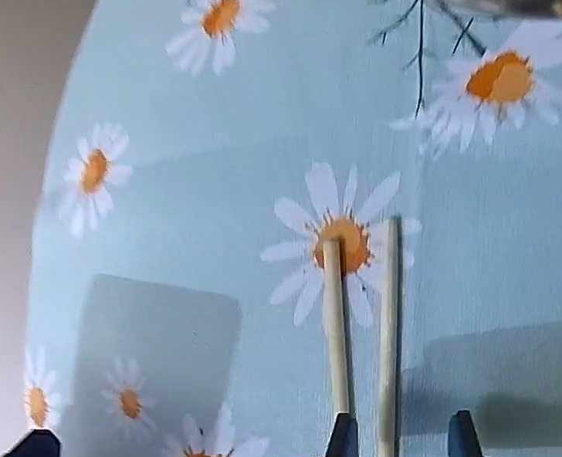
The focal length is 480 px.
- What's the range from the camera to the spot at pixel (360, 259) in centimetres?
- 14.9 cm
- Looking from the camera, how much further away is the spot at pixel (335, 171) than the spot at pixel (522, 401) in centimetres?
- 4.7 cm
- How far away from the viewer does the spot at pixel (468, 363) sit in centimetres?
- 12.4 cm
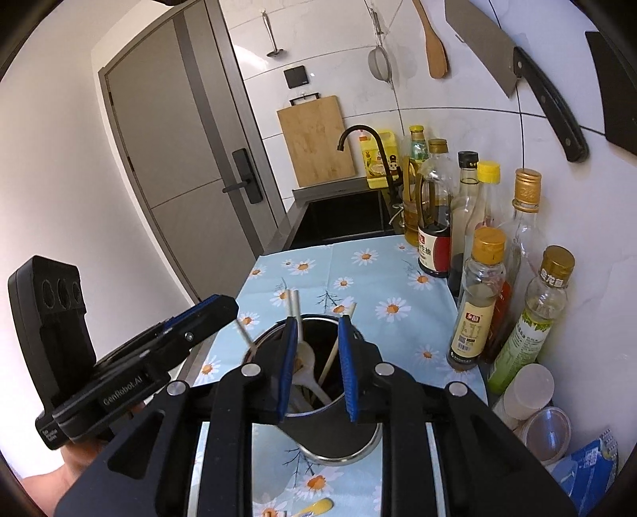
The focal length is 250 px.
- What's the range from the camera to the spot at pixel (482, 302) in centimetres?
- 21.2 cm
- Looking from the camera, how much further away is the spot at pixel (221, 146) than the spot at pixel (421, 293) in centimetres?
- 59.3 cm
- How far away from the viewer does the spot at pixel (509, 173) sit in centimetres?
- 23.4 cm
